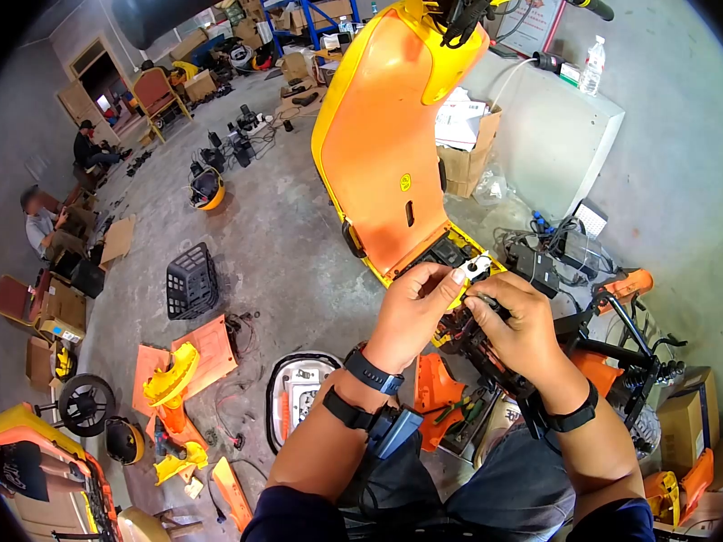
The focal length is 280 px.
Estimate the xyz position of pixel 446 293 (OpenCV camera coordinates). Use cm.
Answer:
(9.0, 2.3, 28.4)

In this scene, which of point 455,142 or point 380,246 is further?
point 455,142

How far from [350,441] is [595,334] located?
3.181ft

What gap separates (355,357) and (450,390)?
23.46 inches

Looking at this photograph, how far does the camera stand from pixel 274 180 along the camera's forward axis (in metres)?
1.357

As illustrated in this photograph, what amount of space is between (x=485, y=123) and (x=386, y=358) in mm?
905

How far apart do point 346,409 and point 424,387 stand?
590 millimetres

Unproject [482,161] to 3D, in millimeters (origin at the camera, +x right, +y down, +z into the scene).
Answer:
(490, -454, 998)

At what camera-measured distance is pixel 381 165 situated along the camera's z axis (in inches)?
19.56

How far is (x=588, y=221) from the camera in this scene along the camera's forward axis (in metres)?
0.823

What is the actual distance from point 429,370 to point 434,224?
1.447 ft

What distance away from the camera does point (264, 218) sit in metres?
1.218

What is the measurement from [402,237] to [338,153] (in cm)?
36.8

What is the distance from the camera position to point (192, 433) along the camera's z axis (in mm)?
770

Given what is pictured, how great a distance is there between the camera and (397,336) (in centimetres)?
28.2

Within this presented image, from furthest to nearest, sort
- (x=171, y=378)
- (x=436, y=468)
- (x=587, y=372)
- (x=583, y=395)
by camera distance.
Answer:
(x=171, y=378) → (x=436, y=468) → (x=587, y=372) → (x=583, y=395)

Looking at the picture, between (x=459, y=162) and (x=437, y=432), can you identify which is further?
(x=459, y=162)

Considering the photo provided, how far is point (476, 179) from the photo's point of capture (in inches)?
41.51

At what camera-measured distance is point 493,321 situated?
26.8 centimetres

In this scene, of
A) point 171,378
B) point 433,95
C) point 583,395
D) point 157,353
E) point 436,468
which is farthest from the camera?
point 157,353

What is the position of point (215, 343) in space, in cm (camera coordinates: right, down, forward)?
(-55.0, 26.5, 91.3)

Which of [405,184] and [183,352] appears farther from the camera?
[183,352]

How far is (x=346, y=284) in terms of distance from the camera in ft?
3.289
